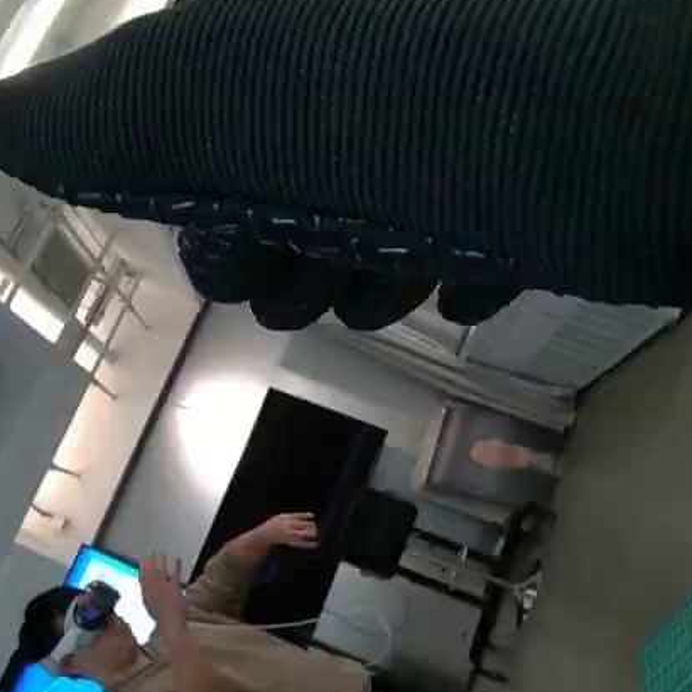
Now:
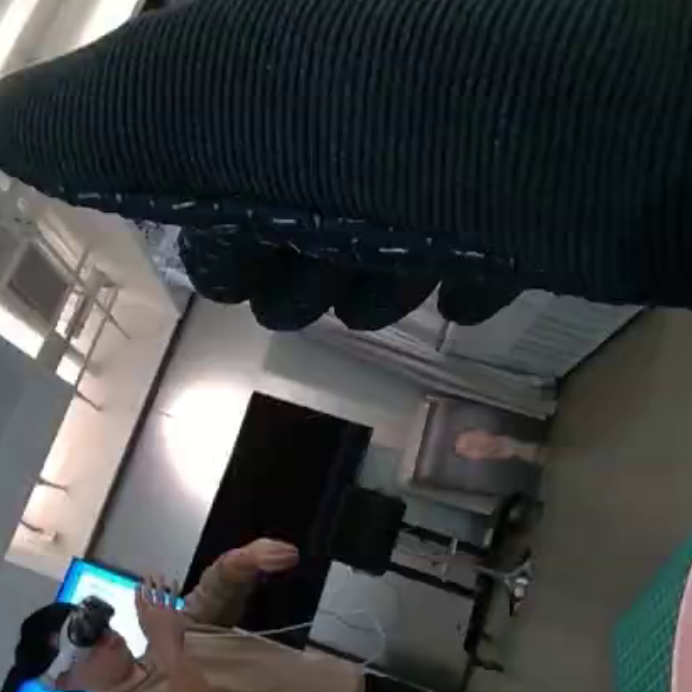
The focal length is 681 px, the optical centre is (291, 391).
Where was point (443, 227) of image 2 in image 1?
on the gripper
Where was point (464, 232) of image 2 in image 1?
on the gripper
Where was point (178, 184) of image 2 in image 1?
on the gripper
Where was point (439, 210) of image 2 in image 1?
on the gripper
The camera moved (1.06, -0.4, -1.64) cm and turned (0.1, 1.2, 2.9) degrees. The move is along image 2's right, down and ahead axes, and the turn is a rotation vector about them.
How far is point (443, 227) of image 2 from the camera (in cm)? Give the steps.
Match in image 1: it moves with the camera, so can't triangulate
Depth ~ 7.0 cm
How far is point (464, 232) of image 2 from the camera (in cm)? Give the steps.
Match in image 1: it moves with the camera, so can't triangulate
Depth ~ 7.0 cm
